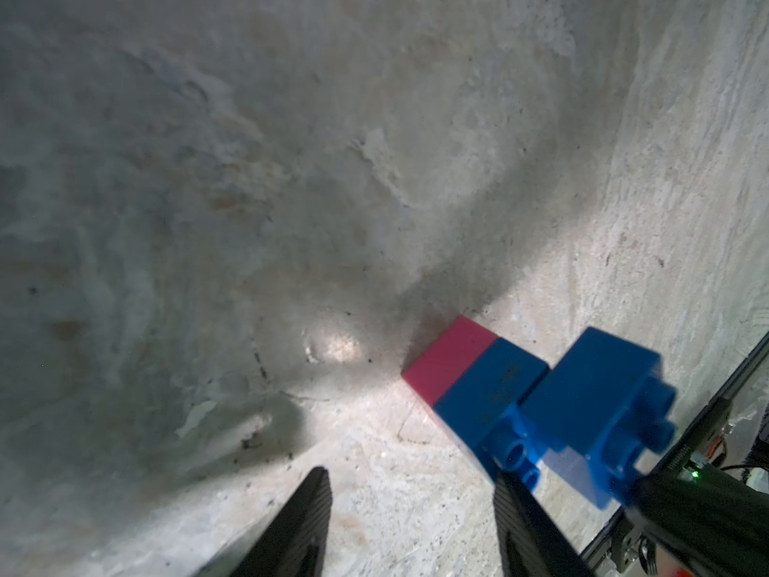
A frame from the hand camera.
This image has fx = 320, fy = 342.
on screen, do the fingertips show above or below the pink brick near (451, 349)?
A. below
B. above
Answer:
A
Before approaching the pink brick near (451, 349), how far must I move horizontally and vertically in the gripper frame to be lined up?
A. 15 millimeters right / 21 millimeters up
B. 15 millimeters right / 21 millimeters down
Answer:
A
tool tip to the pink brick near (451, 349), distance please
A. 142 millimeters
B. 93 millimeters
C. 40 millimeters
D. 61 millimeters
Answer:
C
